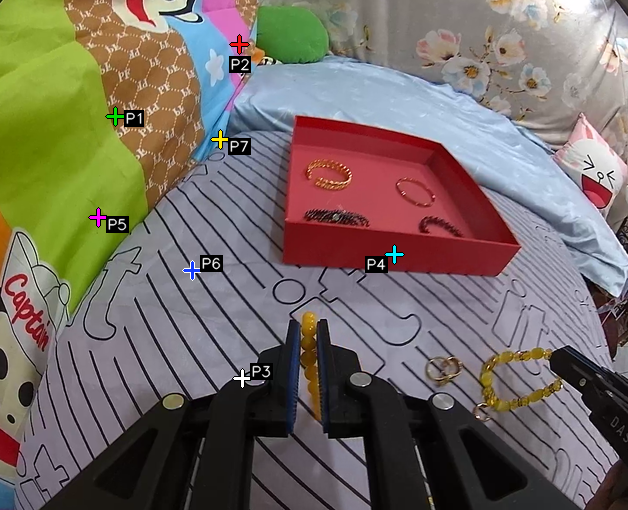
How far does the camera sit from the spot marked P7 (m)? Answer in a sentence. Relative to the camera, the spot marked P7 sits at a depth of 0.392 m.
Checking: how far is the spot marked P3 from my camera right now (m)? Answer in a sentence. From the viewpoint of this photo, the spot marked P3 is 0.077 m away.
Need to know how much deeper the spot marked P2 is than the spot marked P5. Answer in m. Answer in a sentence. Relative to the camera, the spot marked P2 is deeper than the spot marked P5 by 0.192 m.
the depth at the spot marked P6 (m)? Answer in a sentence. Relative to the camera, the spot marked P6 sits at a depth of 0.206 m.
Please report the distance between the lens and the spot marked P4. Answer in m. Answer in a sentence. In this image, the depth of the spot marked P4 is roughly 0.220 m.
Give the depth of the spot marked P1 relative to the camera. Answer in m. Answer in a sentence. From where the picture was taken, the spot marked P1 is about 0.193 m away.
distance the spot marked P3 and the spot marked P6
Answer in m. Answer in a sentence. The direct distance between the spot marked P3 and the spot marked P6 works out to 0.153 m.
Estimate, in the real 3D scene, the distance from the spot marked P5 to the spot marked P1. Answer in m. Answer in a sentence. A string stretched from the spot marked P5 to the spot marked P1 would measure 0.111 m.
